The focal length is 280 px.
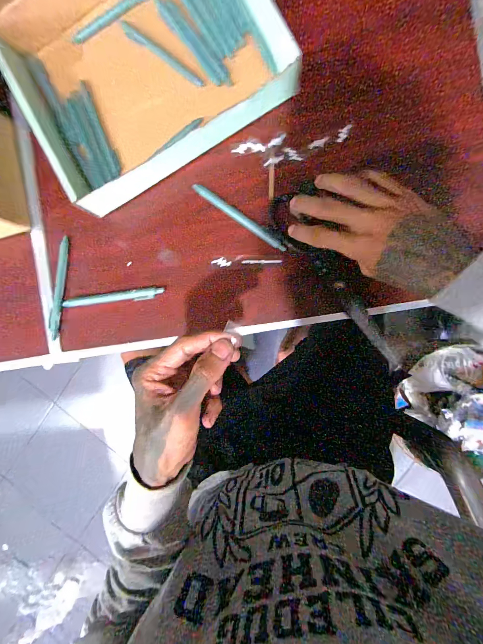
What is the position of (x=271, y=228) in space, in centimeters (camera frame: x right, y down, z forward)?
(3.8, -12.0, 36.3)

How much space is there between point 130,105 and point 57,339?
330 mm

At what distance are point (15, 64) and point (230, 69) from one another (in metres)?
0.261

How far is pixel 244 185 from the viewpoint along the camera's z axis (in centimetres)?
36.8

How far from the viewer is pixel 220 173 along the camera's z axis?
0.371 meters

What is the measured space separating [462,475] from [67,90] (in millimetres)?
749

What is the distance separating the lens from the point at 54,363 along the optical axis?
1.352 ft

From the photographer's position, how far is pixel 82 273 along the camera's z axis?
39.4 centimetres

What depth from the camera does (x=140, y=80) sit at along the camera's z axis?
1.221 feet

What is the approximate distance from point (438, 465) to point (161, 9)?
29.05 inches

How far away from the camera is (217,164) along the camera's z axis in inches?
14.59

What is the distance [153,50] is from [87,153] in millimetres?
159

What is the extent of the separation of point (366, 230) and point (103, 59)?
0.406 meters

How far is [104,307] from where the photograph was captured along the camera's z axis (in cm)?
38.2

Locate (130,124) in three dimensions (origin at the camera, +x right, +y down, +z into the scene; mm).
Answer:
(-145, -260, 373)

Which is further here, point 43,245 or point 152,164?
point 43,245

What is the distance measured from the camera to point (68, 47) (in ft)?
1.189

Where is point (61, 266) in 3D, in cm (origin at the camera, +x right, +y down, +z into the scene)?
(-24.7, -7.6, 39.0)

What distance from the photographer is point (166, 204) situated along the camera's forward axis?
37.5cm
